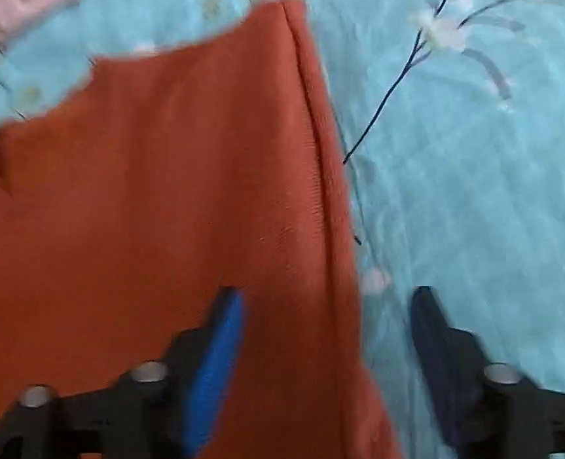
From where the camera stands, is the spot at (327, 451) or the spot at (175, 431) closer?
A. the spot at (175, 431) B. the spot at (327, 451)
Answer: A
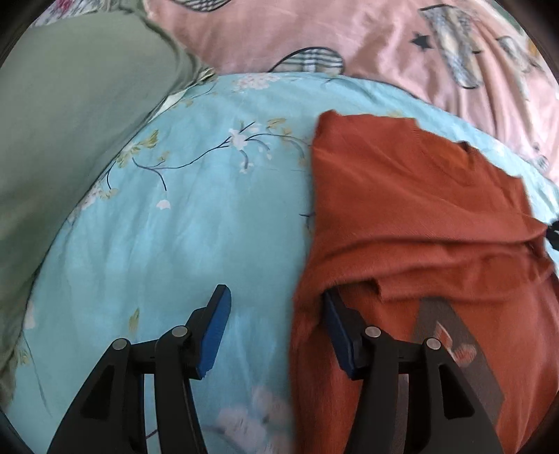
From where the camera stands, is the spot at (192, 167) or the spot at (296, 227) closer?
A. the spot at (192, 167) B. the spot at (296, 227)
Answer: B
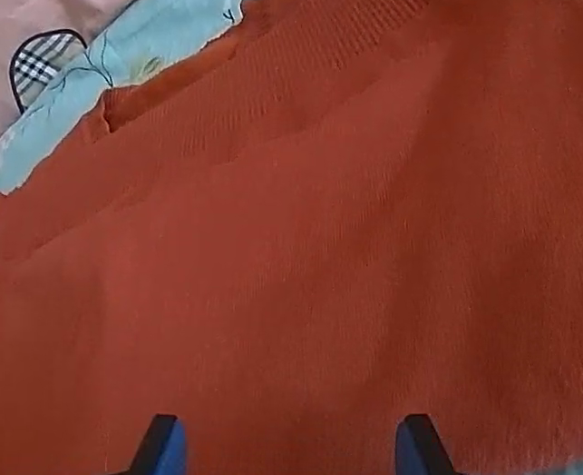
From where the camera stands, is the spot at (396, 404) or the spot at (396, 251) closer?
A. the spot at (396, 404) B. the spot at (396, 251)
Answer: A
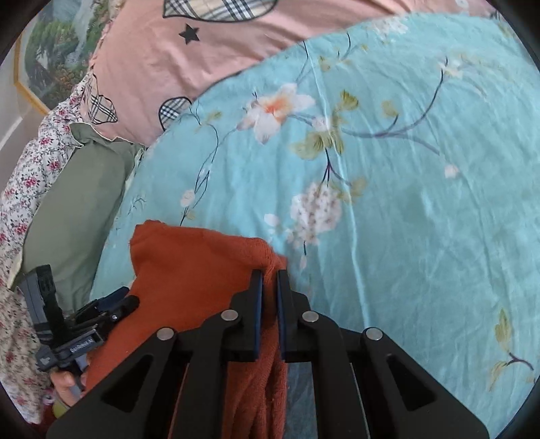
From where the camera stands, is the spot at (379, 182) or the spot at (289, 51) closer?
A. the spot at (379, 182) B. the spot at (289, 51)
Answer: A
